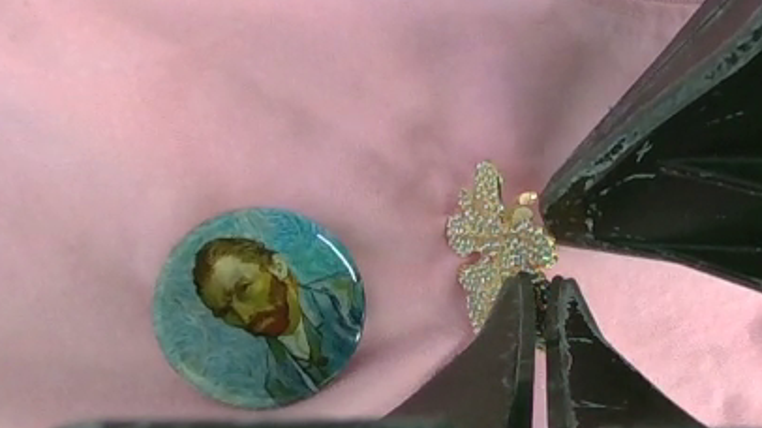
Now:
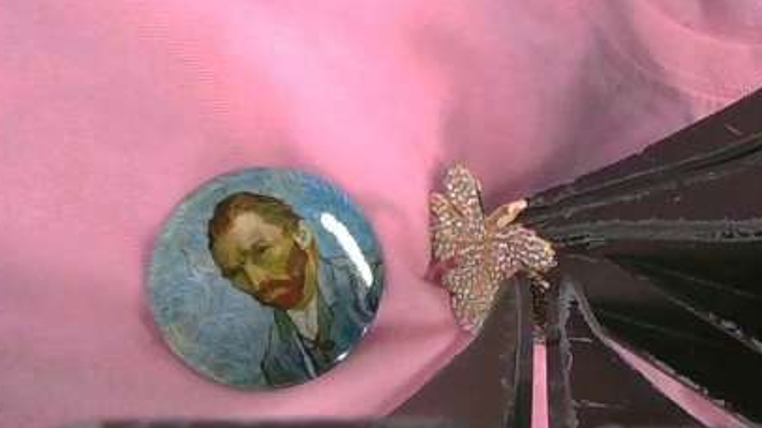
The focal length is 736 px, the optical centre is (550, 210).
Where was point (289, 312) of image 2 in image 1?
[280, 338]
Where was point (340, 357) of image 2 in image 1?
[337, 371]
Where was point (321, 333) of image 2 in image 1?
[314, 352]
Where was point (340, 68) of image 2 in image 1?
[293, 94]
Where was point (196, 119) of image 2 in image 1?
[168, 174]
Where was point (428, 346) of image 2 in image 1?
[437, 346]
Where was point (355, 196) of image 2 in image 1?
[327, 221]
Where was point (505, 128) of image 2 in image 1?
[478, 113]
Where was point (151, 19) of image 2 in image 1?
[110, 94]
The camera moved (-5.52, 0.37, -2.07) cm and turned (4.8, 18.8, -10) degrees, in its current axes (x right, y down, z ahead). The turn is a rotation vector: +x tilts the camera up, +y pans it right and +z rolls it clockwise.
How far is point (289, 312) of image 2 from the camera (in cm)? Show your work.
Match in image 1: (280, 338)
Lens distortion: small
With the camera's turn undone = (280, 338) rotated by (-4.8, -18.8, 10) degrees = (-83, 352)
Parallax in x = -83 − 289 = -372 px
Pixels from centre = -83 − 550 = -633 px
Depth = (focal length × move right − pixels from centre × move ahead) ÷ parallax = (736 × (-5.52) − (-633) × (-2.07)) ÷ (-372) = (-4062.72 − 1310.31) ÷ (-372) = -5373.03 ÷ (-372) = 14.4 cm
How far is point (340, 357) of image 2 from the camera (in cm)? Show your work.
Match in image 1: (337, 371)
Lens distortion: small
With the camera's turn undone = (337, 371) rotated by (-4.8, -18.8, 10) degrees = (-11, 401)
Parallax in x = -11 − 340 = -351 px
Pixels from centre = -11 − 550 = -561 px
Depth = (focal length × move right − pixels from centre × move ahead) ÷ parallax = (736 × (-5.52) − (-561) × (-2.07)) ÷ (-351) = (-4062.72 − 1161.27) ÷ (-351) = -5223.99 ÷ (-351) = 14.9 cm
